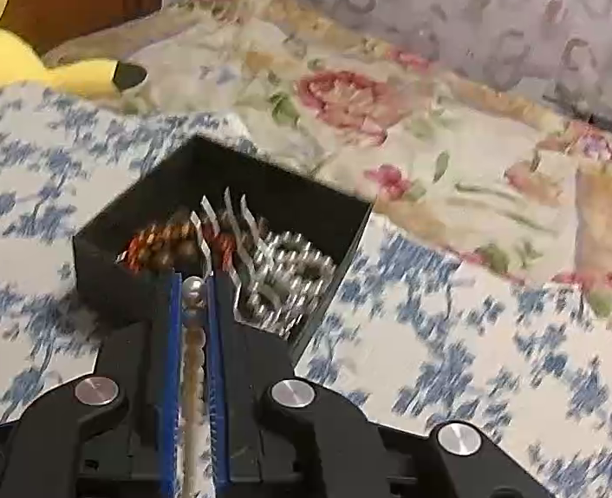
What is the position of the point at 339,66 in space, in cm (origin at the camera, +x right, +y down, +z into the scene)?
(9.2, -44.6, 127.5)

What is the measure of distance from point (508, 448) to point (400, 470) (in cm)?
24.6

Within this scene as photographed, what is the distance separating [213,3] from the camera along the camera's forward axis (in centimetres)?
130.7

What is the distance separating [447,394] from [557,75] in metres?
1.969

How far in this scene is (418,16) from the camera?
195.5 cm

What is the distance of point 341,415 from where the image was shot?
0.083 meters

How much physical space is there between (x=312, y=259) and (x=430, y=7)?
1.894 metres

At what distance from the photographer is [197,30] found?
119.1cm

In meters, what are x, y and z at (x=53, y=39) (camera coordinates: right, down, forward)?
(-0.584, -0.483, 1.078)

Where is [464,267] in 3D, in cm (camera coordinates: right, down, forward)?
(11.8, 1.7, 38.6)

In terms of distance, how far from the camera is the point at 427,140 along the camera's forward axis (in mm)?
1092

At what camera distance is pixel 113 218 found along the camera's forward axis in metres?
0.286

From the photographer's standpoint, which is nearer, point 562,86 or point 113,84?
point 113,84

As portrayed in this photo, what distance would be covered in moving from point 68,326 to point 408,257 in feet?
0.773

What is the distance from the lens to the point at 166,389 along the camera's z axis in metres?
0.086

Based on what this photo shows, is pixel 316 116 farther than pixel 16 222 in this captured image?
Yes

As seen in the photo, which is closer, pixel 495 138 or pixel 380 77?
pixel 495 138

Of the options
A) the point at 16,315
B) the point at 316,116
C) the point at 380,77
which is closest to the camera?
the point at 16,315

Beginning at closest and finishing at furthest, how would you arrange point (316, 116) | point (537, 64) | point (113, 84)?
1. point (113, 84)
2. point (316, 116)
3. point (537, 64)

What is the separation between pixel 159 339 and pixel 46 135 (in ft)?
1.236

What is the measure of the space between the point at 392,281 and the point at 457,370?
7.9cm

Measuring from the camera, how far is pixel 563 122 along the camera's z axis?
127.9cm

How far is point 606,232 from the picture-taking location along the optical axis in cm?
97.1
